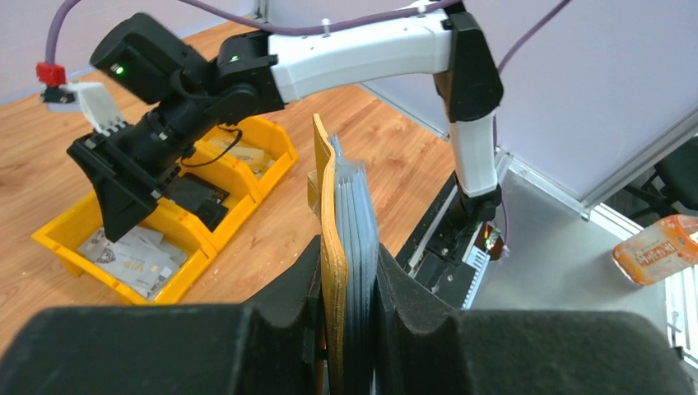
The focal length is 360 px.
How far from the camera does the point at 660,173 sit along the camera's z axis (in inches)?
76.75

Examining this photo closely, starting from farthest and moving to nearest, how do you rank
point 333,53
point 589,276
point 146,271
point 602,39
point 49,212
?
point 589,276
point 602,39
point 49,212
point 146,271
point 333,53

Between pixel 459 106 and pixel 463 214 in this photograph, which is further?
pixel 463 214

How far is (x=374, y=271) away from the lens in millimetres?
102

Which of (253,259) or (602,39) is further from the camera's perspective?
(602,39)

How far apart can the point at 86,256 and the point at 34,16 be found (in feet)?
1.408

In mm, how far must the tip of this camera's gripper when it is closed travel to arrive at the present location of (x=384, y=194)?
577

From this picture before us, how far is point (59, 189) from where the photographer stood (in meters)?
0.551

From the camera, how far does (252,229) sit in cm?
59.9

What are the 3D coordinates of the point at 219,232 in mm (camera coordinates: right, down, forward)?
(-203, 47, 531)

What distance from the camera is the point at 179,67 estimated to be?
13.31 inches

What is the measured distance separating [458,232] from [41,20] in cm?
82.5

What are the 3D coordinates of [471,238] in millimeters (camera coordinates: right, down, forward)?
(231, 74, 708)

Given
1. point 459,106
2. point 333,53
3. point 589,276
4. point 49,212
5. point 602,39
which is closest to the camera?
point 333,53

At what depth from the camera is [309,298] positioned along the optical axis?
89 mm

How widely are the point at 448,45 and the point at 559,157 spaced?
0.638 m

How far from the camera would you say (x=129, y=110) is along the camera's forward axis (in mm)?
677

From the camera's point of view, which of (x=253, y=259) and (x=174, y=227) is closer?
(x=174, y=227)

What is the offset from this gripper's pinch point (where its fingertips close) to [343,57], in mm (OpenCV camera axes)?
(-11, -160, 199)

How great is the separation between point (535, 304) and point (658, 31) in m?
0.529

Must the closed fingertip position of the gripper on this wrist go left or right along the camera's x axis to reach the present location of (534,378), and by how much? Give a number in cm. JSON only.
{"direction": "right", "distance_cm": 1.6}

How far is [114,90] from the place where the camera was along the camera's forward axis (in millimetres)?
695

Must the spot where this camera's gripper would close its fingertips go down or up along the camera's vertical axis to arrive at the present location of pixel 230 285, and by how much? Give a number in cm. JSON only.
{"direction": "down", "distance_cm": 10.9}

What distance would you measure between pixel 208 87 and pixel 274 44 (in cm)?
8.0

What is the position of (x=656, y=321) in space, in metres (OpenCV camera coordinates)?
(0.612, 0.244, 0.713)

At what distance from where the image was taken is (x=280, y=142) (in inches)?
25.94

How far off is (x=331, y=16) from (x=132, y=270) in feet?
2.552
